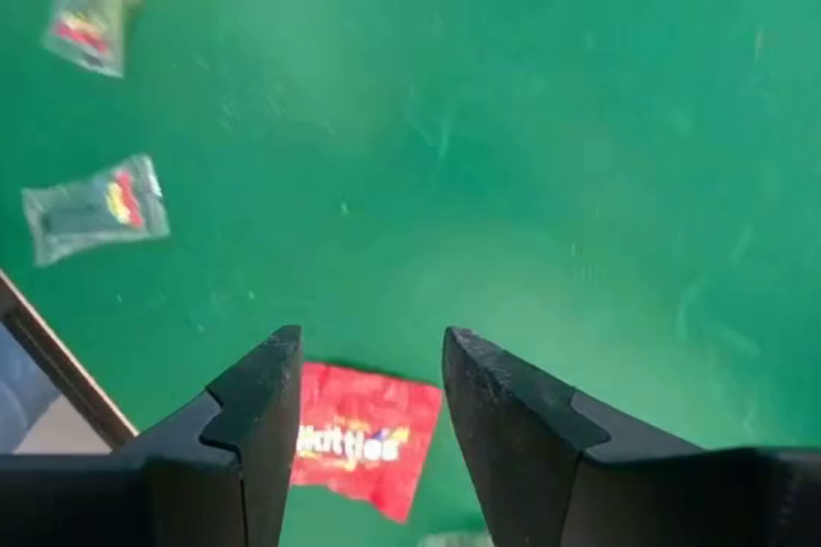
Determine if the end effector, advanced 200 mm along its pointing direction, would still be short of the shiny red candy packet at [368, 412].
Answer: nope
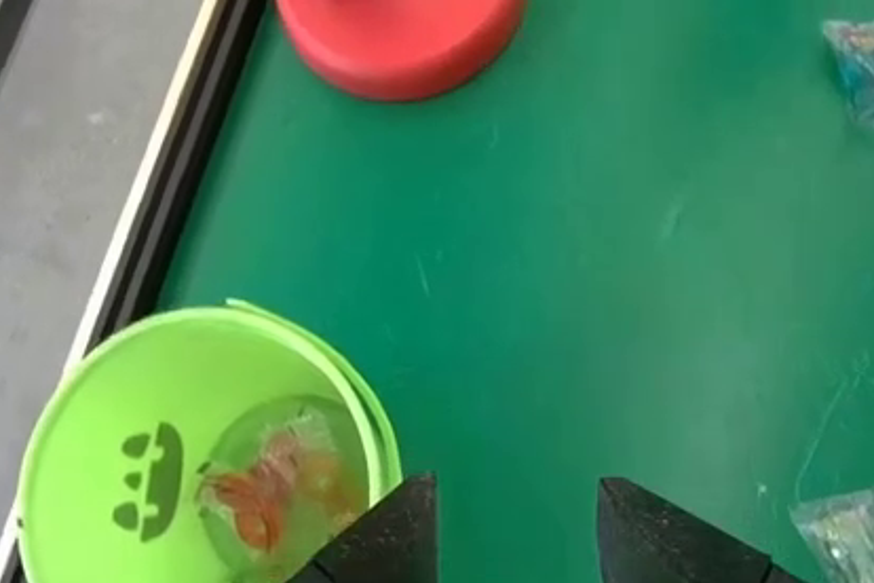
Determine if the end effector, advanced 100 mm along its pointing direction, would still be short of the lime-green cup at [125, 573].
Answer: yep
